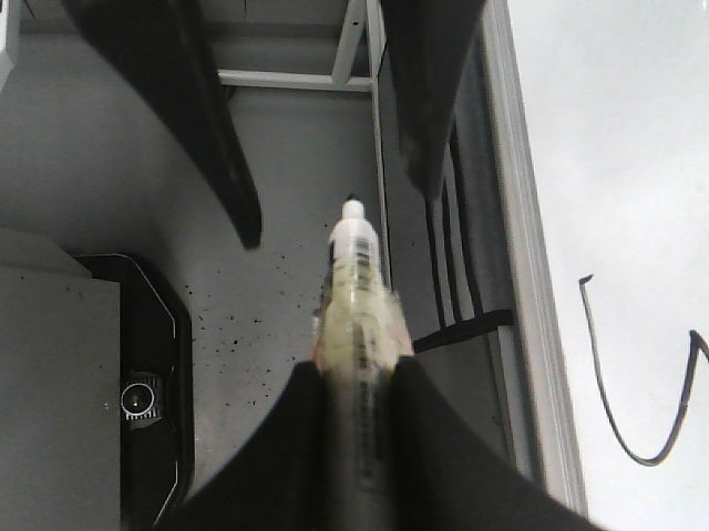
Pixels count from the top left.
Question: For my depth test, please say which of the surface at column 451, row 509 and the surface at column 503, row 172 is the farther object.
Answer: surface at column 503, row 172

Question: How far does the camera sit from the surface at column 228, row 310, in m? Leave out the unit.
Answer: 1.084

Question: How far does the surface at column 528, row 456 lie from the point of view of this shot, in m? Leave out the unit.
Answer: 0.380

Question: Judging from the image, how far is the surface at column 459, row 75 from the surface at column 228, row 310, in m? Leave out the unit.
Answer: 1.008

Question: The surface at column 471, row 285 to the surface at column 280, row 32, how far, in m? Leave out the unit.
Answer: 0.921

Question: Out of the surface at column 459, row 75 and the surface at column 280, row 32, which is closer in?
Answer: surface at column 459, row 75

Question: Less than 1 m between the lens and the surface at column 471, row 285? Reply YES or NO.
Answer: YES

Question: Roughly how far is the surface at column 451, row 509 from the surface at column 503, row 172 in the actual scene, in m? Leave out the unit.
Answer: 0.274

